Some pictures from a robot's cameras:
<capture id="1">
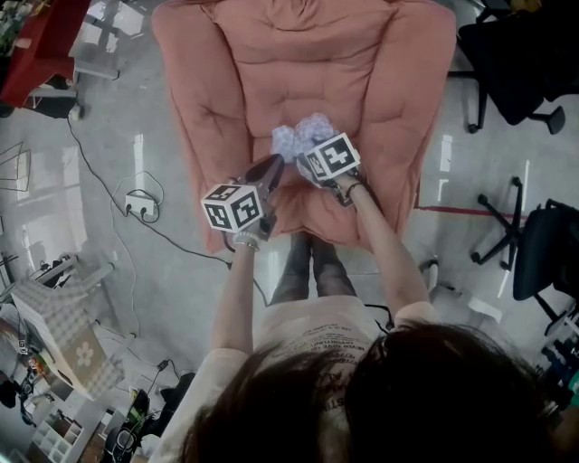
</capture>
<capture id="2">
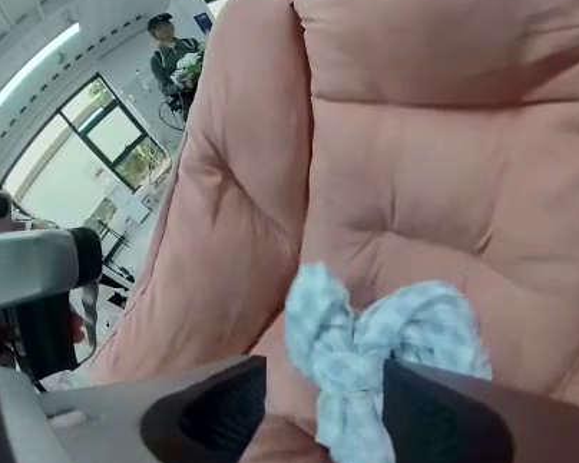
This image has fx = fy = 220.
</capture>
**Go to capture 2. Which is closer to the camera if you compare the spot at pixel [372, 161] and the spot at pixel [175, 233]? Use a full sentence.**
Of the spot at pixel [372, 161] and the spot at pixel [175, 233], nearest the camera position is the spot at pixel [372, 161].

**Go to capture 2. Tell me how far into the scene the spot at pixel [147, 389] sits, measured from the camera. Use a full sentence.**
The camera sees the spot at pixel [147, 389] at a depth of 4.6 cm.

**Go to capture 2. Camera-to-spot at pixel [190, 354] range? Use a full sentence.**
The picture puts the spot at pixel [190, 354] at a depth of 26.8 cm.

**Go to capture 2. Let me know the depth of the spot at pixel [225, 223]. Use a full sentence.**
The spot at pixel [225, 223] has a depth from the camera of 29.8 cm.

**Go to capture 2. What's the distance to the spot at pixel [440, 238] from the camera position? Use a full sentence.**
Relative to the camera, the spot at pixel [440, 238] sits at a depth of 18.9 cm.

